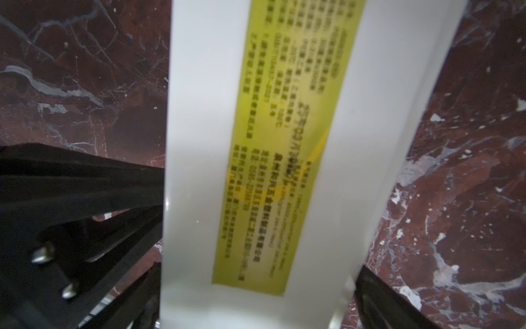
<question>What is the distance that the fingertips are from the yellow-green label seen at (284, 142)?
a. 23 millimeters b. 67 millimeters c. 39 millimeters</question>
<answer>b. 67 millimeters</answer>
